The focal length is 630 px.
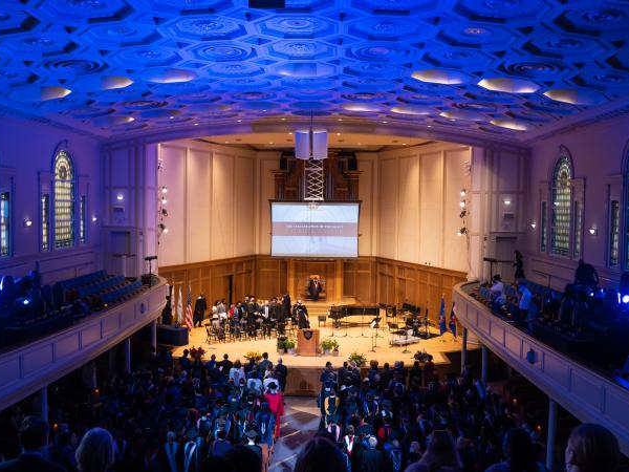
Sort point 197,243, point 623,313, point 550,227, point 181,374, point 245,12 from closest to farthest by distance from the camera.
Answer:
point 245,12
point 623,313
point 181,374
point 550,227
point 197,243

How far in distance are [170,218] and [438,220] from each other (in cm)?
1120

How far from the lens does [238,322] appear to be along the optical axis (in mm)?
23633

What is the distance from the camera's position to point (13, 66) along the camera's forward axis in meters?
12.9

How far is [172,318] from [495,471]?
2199 centimetres

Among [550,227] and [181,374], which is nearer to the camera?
[181,374]

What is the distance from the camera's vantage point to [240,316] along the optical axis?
24.1 meters

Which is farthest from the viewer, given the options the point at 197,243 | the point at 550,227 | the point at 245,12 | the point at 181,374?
the point at 197,243

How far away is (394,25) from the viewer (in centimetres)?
1075

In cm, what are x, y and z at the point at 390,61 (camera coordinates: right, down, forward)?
(160, -367, 1332)

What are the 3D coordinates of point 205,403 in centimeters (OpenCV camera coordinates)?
(-237, 364, 1379)

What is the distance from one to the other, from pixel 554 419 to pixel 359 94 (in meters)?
9.54

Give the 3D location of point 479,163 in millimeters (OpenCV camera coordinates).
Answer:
(6070, -2679, 23348)

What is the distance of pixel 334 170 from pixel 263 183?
3635mm

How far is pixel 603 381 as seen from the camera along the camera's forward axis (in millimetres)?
10117

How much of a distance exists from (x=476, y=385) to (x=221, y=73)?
994cm

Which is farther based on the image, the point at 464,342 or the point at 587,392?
the point at 464,342

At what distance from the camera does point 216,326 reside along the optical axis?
2360 centimetres

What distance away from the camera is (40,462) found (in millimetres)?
3482

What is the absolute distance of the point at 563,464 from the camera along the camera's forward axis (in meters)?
13.5

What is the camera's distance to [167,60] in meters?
13.1

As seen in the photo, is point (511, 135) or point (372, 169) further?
point (372, 169)

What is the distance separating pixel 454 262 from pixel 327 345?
7.15 meters
